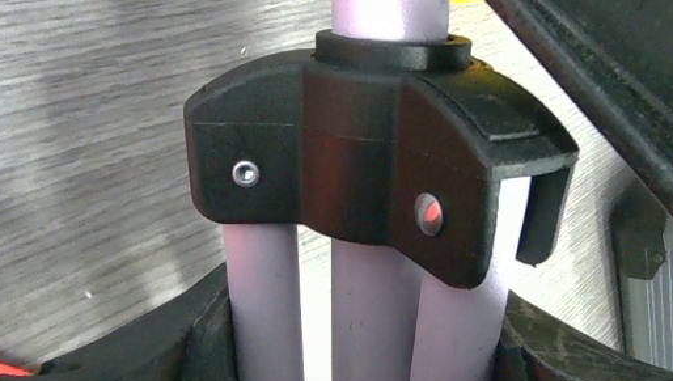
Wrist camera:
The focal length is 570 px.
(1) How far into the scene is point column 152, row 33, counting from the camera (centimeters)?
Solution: 14.6 cm, roughly.
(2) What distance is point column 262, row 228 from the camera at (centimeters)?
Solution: Somewhere near 9.5 cm.
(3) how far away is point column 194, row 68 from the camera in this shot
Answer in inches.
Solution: Approximately 6.1 in.
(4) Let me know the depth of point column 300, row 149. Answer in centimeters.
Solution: Maybe 8.6 cm.
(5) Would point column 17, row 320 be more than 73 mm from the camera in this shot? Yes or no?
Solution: yes
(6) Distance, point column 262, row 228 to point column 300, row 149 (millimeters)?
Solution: My estimate is 17 mm.
